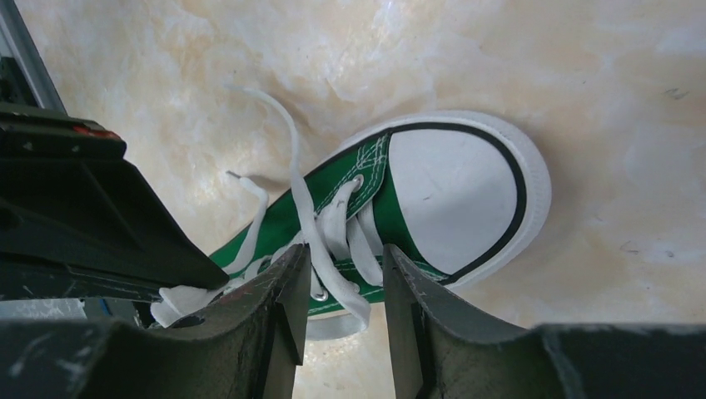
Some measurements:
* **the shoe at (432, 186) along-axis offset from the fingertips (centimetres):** 2.5
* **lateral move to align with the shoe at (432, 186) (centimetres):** right: 3.8
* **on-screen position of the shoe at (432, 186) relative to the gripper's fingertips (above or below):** above
